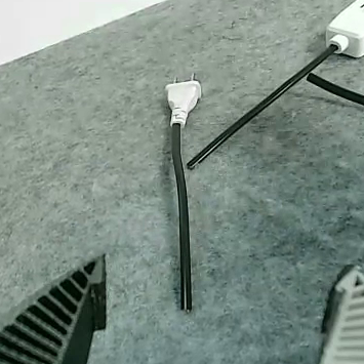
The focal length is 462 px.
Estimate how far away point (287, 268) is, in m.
0.216
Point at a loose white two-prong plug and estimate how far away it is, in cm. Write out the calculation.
Position in the image: (182, 98)
Endpoints: (168, 102), (198, 98)
Size in the image = √((198 − 168)² + (102 − 98)²) = 30 px
True size ≈ 2.1 cm
Distance from the camera = focal length × true size ÷ size in the image = 462 × 2.1 ÷ 30 = 32.3 cm
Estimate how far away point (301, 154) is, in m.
0.261
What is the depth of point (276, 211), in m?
0.239
